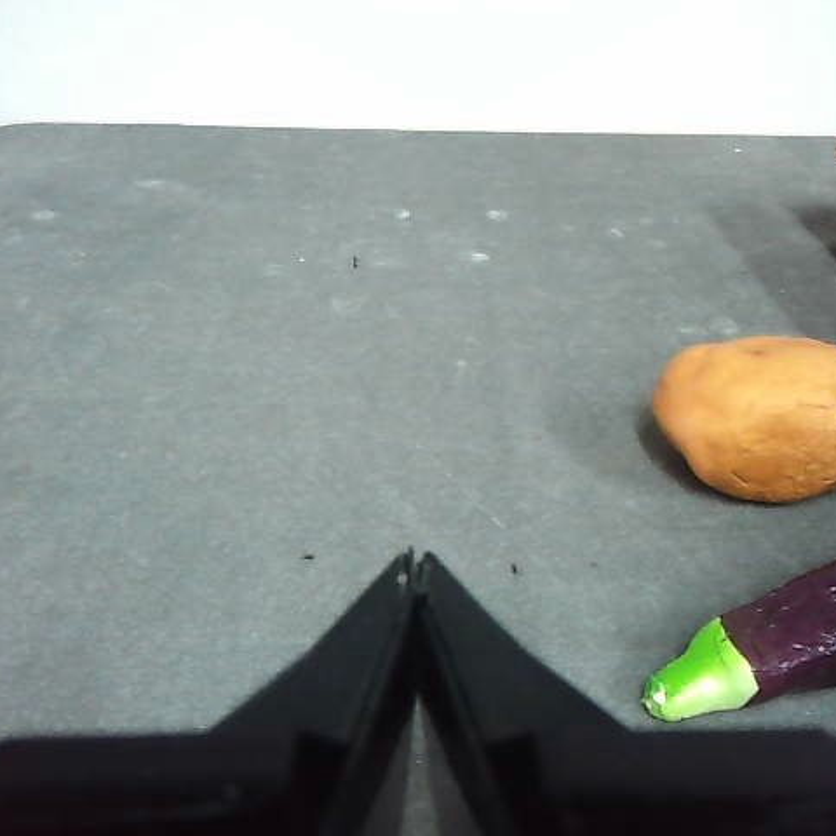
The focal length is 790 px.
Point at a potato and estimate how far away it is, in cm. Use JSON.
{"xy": [779, 418], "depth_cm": 27.7}
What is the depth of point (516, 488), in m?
0.31
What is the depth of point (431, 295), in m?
0.44
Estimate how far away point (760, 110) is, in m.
0.69
